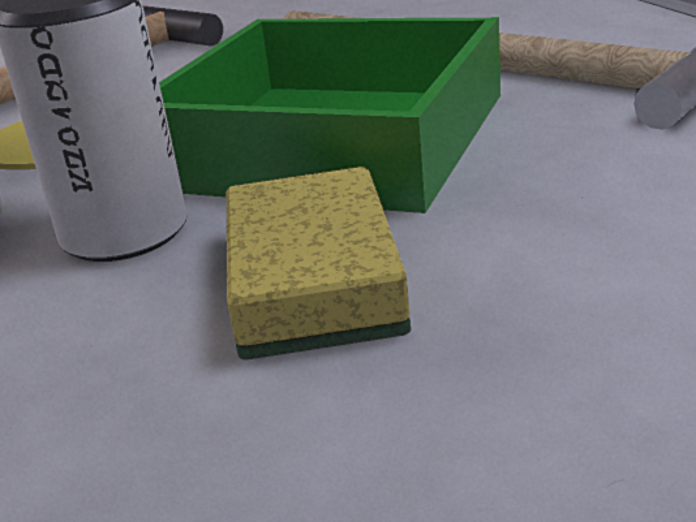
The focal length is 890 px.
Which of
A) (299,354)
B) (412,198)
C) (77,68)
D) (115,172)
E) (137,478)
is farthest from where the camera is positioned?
(412,198)

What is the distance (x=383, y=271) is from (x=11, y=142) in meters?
0.345

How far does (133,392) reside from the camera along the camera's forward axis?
0.338m

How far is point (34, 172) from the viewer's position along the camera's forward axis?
1.777 feet

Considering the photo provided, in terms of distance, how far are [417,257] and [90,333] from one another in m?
0.147

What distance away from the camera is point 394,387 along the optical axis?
1.068 ft

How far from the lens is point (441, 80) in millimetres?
457

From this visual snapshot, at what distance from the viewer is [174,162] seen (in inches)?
17.19

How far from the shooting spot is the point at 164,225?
0.433m

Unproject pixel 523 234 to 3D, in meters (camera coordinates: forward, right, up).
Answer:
(0.412, 0.080, 0.012)

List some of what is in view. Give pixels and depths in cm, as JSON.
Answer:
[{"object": "can", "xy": [94, 116], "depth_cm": 39.1}, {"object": "sponge", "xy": [312, 264], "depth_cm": 35.2}, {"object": "bin", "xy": [335, 80], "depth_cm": 60.0}]

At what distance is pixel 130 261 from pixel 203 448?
0.490 feet

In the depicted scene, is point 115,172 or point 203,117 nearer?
point 115,172

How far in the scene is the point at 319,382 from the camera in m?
0.332

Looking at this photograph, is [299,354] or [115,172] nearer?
[299,354]

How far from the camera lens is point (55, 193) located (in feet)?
1.361

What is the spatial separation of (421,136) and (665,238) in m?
0.119

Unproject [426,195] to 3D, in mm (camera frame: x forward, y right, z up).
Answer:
(440, 39, 32)
